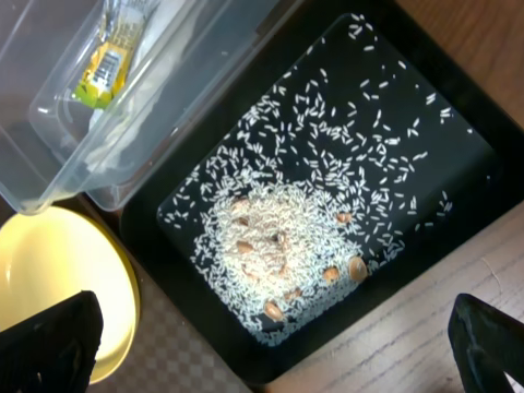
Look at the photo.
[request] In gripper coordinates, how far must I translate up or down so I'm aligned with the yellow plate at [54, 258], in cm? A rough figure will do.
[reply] Move the gripper 14 cm down.
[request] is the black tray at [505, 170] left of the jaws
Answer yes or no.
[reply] no
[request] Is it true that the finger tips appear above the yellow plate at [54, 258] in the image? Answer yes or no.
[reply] No.
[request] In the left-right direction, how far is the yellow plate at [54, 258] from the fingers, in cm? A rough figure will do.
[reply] From here, 23 cm to the left.
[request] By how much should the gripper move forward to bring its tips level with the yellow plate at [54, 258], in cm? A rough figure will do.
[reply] 23 cm from the fingertips.
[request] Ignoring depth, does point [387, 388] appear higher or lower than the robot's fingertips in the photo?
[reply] In the photo, point [387, 388] appears lower than the robot's fingertips.
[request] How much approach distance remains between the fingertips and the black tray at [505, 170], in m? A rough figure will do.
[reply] Approx. 0.16 m.
